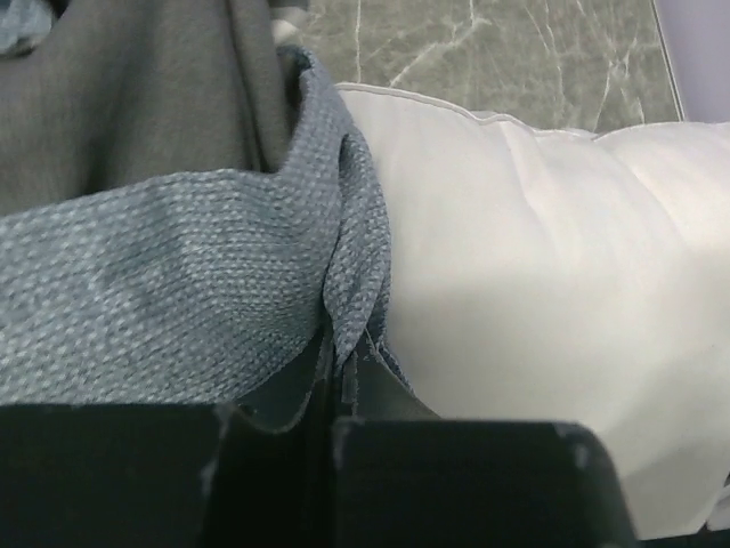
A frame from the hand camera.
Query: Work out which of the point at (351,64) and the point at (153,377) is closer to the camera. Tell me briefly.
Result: Going with the point at (153,377).
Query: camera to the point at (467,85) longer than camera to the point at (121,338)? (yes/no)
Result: yes
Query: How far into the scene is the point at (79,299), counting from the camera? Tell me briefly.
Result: 107 mm.
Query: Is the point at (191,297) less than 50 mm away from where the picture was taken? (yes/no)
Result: no
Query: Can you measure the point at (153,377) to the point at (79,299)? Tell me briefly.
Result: Looks like 26 mm.
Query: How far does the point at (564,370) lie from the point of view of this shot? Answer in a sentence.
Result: It's 185 mm away.
